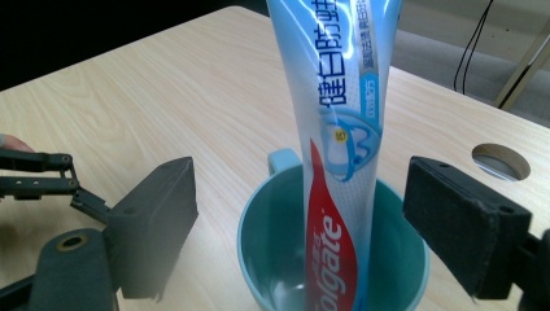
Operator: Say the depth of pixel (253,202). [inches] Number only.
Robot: 5.8
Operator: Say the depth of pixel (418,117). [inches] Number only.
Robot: 13.1
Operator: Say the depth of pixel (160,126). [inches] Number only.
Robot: 13.7
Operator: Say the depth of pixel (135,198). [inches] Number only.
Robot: 2.8
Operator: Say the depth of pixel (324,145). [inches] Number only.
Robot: 4.6
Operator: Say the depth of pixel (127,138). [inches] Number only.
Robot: 13.3
